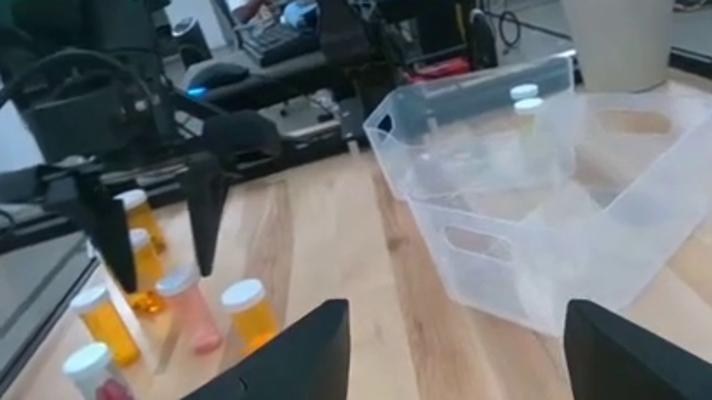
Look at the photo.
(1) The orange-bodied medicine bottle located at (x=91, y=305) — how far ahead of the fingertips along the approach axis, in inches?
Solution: Around 10.9 inches forward.
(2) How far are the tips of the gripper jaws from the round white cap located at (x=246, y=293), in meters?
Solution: 0.274 meters, roughly.
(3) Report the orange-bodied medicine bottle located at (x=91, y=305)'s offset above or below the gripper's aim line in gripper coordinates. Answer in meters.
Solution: Move 0.155 meters down.
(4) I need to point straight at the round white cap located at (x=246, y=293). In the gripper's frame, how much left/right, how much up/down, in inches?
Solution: The gripper should go 4.2 inches to the left and 4.6 inches down.
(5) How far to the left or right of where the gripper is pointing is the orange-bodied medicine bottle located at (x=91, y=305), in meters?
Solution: 0.244 meters to the left or so.
